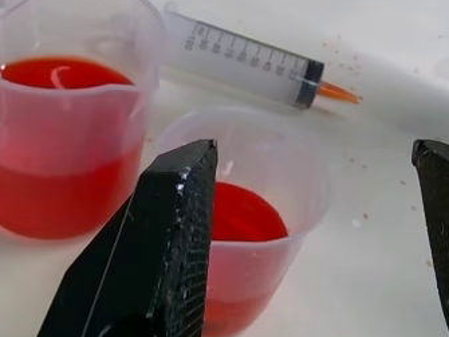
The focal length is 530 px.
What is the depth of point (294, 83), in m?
0.38
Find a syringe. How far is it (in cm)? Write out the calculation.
Pixel: (205, 50)
Edge pixels: (249, 92), (265, 45)
Apparent span = √((265 − 249)² + (92 − 45)²) = 50 px
Actual span ≈ 3.6 cm
Depth = focal length × actual span ÷ apparent span = 530 × 3.6 ÷ 50 = 38.2 cm
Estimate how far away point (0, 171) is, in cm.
23.8
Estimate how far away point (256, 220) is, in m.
0.27
